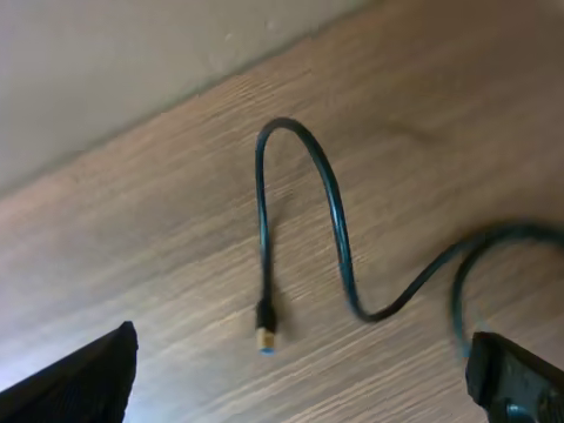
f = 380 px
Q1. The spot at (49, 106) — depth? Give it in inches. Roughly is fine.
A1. ~11 inches.

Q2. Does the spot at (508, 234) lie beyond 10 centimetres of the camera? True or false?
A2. True.

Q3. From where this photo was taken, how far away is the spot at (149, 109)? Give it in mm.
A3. ~318 millimetres.

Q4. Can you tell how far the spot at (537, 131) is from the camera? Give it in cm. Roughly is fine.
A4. ~26 centimetres.

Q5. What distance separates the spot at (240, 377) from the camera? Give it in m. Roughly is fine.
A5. ~0.25 metres.

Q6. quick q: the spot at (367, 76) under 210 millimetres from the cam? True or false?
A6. False.

